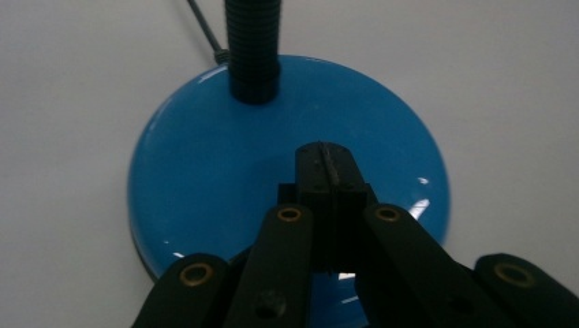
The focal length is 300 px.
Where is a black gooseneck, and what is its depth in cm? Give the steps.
Position in the image: (253, 47)
Edge pixels: (228, 52), (277, 52)
Span in the image = 277 - 228 = 49 px
Real span ≈ 2.0 cm
Distance = focal length · real span / span in the image = 300 · 2.0 / 49 = 12.2 cm
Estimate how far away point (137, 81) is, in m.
0.177
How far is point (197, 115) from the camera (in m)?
0.132
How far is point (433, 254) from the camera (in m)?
0.059
